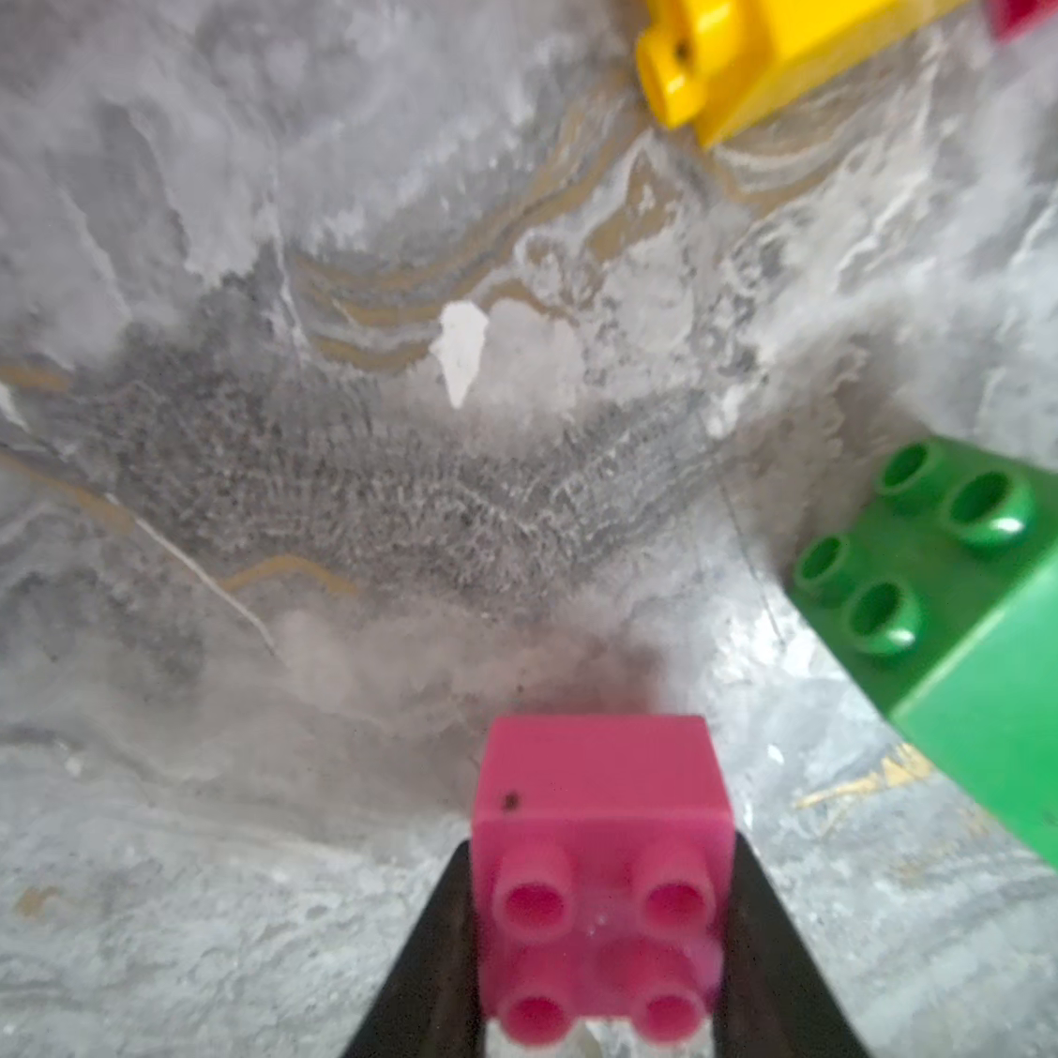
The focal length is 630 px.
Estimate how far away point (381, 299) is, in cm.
8.4
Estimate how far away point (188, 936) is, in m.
0.110
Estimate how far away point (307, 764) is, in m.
0.102
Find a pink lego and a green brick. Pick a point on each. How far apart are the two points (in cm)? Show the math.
Pink lego: at (599, 813), depth ≈ 7.5 cm
Green brick: at (1000, 602), depth ≈ 7.0 cm
Difference in the image plane ≈ 5.1 cm
Depth difference = 7.5 - 7.0 = 0.5 cm
Distance = √(difference in the image plane² + depth difference²) = √(5.1² + 0.5²) = 5.1 cm
